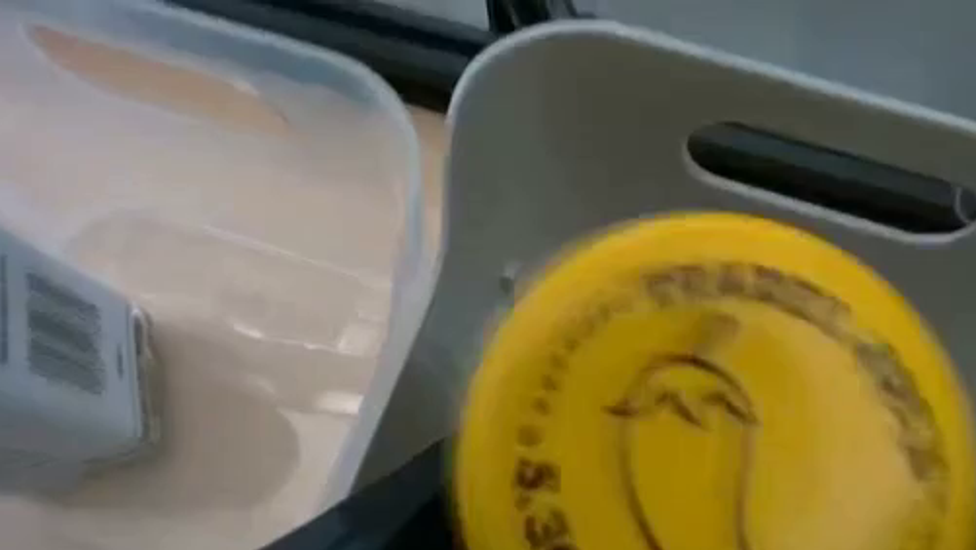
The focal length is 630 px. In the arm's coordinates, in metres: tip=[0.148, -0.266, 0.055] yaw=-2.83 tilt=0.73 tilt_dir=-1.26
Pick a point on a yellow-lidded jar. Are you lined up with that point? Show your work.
Yellow-lidded jar: at (721, 496)
Going straight down, the gripper lands at: (638, 452)
Gap right in the picture ≈ 0.003 m
Gap up in the picture ≈ -0.014 m
Picture right, in the arm's axes = (cos(yaw), sin(yaw)) = (cos(-2.83), sin(-2.83)) = (-0.952, -0.307)
Picture up, in the arm's axes = (-sin(yaw), cos(yaw)) = (0.307, -0.952)
Move = gap right × picture right + gap up × picture up = 0.003 × (-0.952, -0.307) + (-0.014) × (0.307, -0.952) = (-0.007, 0.012) m
Target = tip + move = (0.148, -0.266) + (-0.007, 0.012) = (0.141, -0.254) m
Distance to move = √((-0.007)² + 0.012²) = 0.014 m
Lined up (within 0.02 m)? 0.014 < 0.02, so yes
